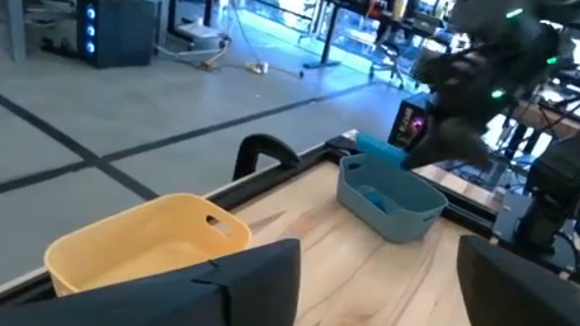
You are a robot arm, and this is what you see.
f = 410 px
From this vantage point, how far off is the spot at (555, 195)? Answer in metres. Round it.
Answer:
about 0.55 metres
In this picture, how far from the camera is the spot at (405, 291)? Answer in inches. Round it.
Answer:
about 18 inches
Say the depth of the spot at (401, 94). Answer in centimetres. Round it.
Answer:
about 448 centimetres
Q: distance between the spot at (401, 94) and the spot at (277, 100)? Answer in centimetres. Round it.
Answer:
about 169 centimetres
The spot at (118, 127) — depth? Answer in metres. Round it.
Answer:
about 2.48 metres
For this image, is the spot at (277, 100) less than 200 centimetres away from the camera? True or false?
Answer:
false
